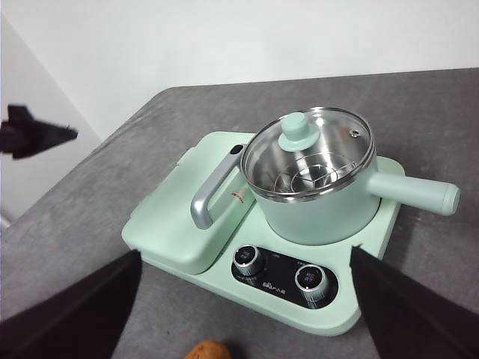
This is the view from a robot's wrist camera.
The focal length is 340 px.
How far must the end effector move forward until its tips are level with the lid seen at (307, 155)?
[1] 0.263 metres
[2] 0.158 metres
Answer: 1
Relative to where the hand is now, is the lid seen at (307, 155) left or right?
[1] left
[2] right
Answer: 2
